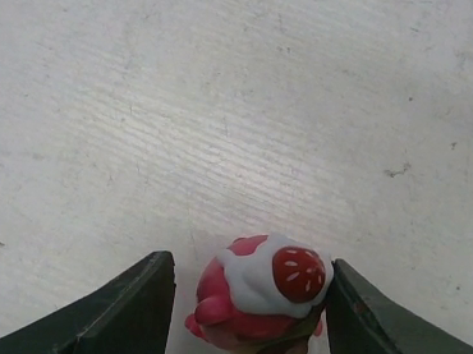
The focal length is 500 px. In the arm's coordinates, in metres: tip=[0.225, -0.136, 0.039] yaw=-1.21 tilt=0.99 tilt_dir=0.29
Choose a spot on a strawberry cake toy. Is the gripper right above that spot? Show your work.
Strawberry cake toy: pixel (262, 290)
Where the gripper would land: (247, 268)
Error right in the picture ≈ 0.001 m
Error up in the picture ≈ -0.005 m
Picture right, in the arm's axes = (cos(yaw), sin(yaw)) = (cos(-1.21), sin(-1.21)) = (0.353, -0.936)
Picture up, in the arm's axes = (-sin(yaw), cos(yaw)) = (0.936, 0.353)
Move = error right · picture right + error up · picture up = 0.001 · (0.353, -0.936) + (-0.005) · (0.936, 0.353) = (-0.004, -0.003) m
Goal = tip + move = (0.225, -0.136) + (-0.004, -0.003) = (0.221, -0.139) m
Distance to move = √((-0.004)² + (-0.003)²) = 0.005 m
Lined up (within 0.02 m)? 0.005 < 0.02, so yes
